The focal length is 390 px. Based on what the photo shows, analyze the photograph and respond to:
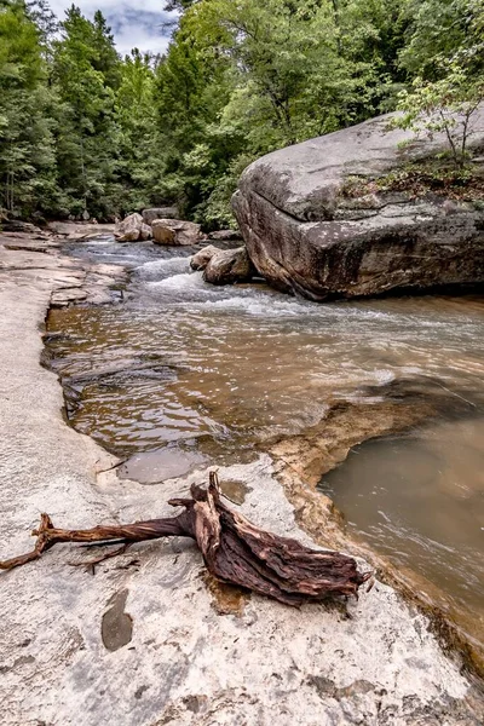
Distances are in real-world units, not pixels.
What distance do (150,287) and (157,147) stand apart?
63.9 ft

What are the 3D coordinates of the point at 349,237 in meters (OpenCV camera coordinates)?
(1.94, -2.27, 7.05)

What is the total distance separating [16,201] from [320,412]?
24.9 metres

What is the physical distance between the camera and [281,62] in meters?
10.9

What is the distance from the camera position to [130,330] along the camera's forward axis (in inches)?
237

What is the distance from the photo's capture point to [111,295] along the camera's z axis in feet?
27.7

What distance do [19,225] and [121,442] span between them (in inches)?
832

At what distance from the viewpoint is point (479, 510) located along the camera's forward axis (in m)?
2.17

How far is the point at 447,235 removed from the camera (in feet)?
23.7

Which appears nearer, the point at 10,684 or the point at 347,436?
the point at 10,684

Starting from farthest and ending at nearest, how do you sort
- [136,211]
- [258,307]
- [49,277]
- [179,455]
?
[136,211], [49,277], [258,307], [179,455]

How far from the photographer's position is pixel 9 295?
6918 mm

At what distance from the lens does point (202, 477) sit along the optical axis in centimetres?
242

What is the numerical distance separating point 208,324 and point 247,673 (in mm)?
5464

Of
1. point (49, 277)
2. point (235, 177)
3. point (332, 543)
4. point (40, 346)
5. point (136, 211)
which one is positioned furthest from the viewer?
point (136, 211)

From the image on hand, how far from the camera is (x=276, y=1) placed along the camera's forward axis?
10344 millimetres

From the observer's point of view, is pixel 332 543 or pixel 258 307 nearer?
pixel 332 543

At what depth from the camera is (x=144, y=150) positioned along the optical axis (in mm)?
28156

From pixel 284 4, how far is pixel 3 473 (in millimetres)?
15128

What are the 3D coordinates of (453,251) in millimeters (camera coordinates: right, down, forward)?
(3953, -2095, 7293)

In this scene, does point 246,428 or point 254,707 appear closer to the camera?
point 254,707

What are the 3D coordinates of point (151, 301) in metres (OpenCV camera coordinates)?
(-1.88, -1.28, 8.14)

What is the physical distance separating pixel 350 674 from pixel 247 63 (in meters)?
14.5
